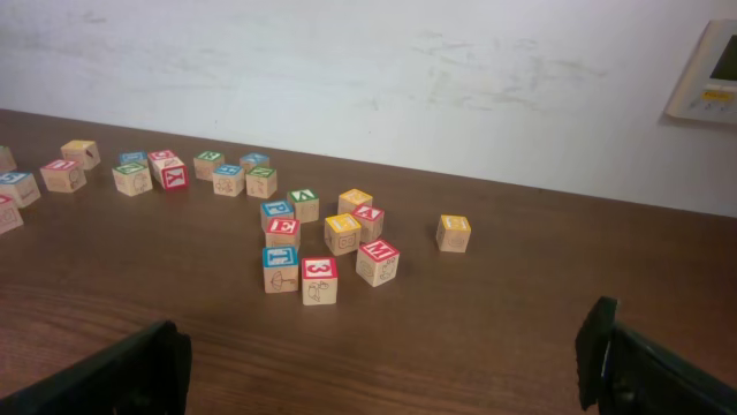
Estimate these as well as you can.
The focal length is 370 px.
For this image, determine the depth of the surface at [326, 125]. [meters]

0.615 meters from the camera.

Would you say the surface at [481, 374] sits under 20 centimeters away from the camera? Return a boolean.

false

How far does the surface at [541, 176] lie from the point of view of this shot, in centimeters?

I'd say 60.3 centimeters.

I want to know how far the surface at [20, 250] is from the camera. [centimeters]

The depth is 36.1 centimeters.

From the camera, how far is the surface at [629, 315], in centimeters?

It's 36.5 centimeters away.

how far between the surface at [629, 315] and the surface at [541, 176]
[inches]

Somewhere around 11.2 inches.

